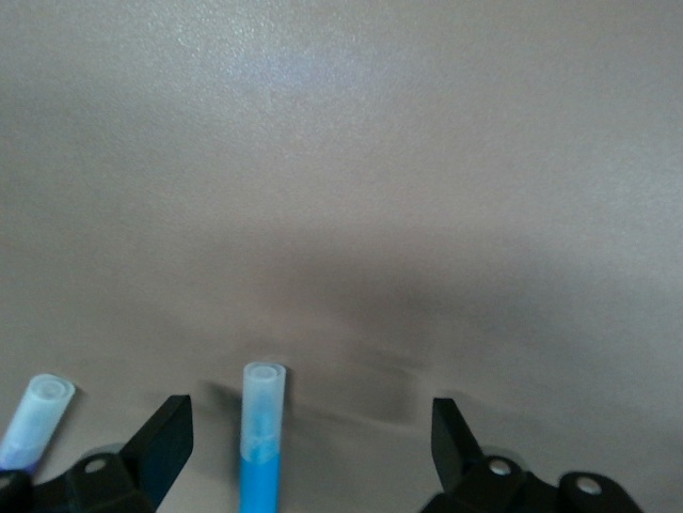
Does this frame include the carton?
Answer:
No.
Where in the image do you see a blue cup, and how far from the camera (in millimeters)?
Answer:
I'd need a view that shows the blue cup, and this one doesn't.
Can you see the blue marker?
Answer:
Yes.
